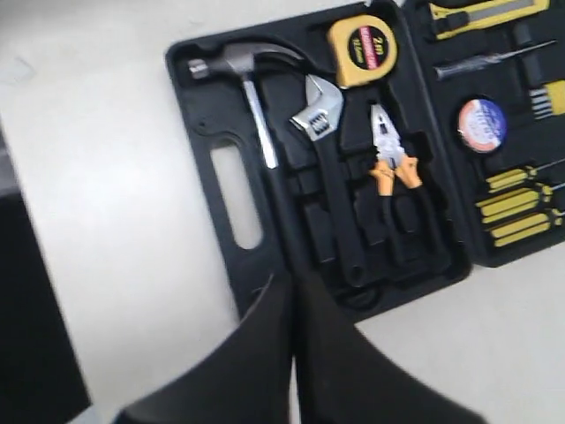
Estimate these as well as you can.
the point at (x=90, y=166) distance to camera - 0.36 metres
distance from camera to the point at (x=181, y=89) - 0.36 metres
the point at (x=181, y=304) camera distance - 0.37 metres
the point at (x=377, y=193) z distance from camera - 0.39 metres
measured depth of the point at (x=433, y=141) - 0.40 metres
